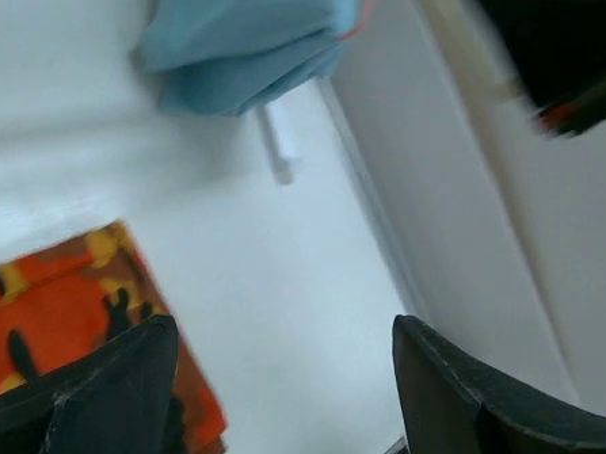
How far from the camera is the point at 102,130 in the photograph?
1.820 ft

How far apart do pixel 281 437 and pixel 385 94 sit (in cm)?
50.9

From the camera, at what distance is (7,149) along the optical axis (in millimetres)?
488

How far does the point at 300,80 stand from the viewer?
0.54 metres

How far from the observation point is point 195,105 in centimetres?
60.3

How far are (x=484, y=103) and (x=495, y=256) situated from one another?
0.22 m

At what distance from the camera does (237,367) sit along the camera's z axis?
0.57 meters

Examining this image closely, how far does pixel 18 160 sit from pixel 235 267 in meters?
0.24

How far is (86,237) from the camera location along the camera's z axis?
0.46 m

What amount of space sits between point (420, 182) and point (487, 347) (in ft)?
0.89

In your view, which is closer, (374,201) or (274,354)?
(274,354)

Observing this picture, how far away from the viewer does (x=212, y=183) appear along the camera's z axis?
623 millimetres

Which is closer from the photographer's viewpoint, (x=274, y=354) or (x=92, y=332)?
(x=92, y=332)

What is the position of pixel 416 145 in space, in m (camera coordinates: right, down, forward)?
(0.168, -0.119, 0.794)

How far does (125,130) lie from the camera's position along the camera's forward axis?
22.53 inches

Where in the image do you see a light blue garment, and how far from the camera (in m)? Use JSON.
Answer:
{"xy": [252, 8], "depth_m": 0.489}

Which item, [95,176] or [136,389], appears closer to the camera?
[136,389]

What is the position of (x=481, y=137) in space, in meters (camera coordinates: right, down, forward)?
(0.255, -0.127, 0.766)
